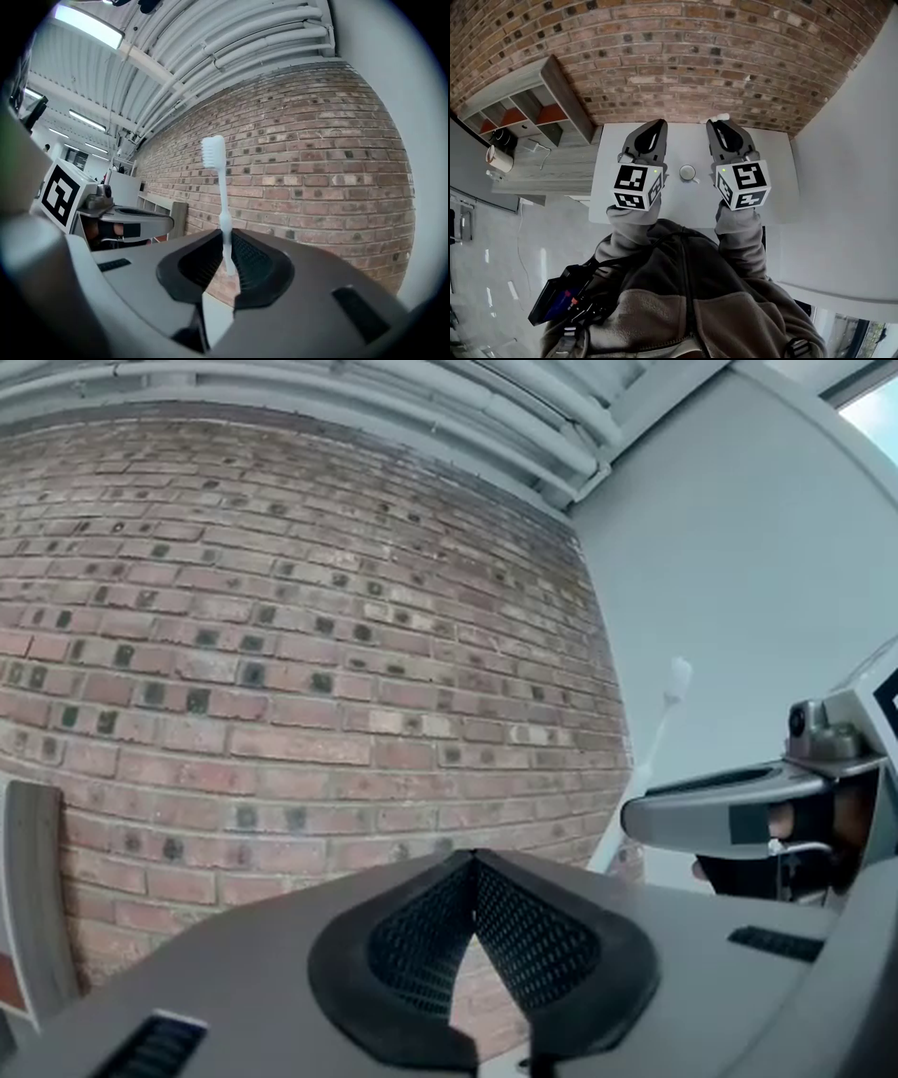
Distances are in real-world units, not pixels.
1. Measure the spot at (455, 672) to the spot at (566, 683), straight line. Spell it out.
fourteen inches
2. If you stretched a string from the spot at (311, 590) straight to the spot at (366, 769), how long would it be? Spell it out.
fourteen inches
3. Measure the spot at (592, 677) to the spot at (522, 879), straight line. Spell it out.
thirty-six inches
